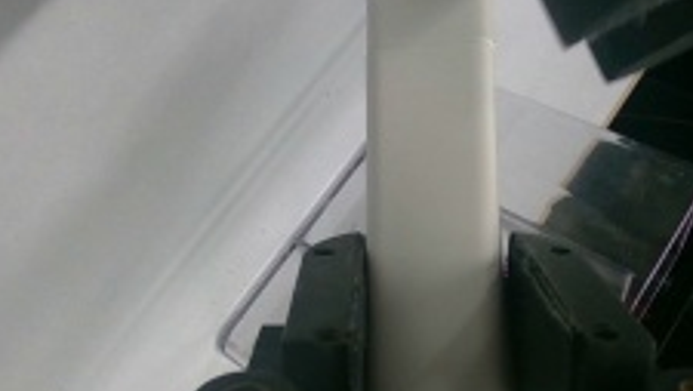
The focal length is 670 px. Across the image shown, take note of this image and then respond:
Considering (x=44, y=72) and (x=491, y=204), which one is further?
(x=44, y=72)

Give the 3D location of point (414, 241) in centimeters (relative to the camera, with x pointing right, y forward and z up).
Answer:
(0.9, 8.5, -0.6)

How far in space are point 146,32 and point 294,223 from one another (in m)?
0.09

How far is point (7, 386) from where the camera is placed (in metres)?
0.15

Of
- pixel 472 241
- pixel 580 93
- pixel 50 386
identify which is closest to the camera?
pixel 472 241

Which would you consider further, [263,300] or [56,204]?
[263,300]

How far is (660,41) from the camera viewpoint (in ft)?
0.43

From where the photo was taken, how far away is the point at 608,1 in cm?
7.5

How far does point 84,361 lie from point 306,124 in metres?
0.09

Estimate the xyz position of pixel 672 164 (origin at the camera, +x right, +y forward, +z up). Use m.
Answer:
(0.100, 0.201, 0.009)

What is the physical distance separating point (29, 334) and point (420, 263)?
0.357 ft

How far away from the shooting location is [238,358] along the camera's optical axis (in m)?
0.21

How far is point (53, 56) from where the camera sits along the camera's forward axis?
0.427 ft

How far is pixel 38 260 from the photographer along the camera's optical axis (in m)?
0.15

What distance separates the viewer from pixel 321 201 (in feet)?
0.73

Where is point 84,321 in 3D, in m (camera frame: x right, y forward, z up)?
(-0.064, 0.165, -0.031)

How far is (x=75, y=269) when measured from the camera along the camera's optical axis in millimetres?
155

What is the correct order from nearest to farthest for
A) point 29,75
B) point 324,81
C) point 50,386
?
point 29,75
point 50,386
point 324,81

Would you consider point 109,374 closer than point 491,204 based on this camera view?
No

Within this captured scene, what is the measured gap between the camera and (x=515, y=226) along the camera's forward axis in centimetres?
20.1
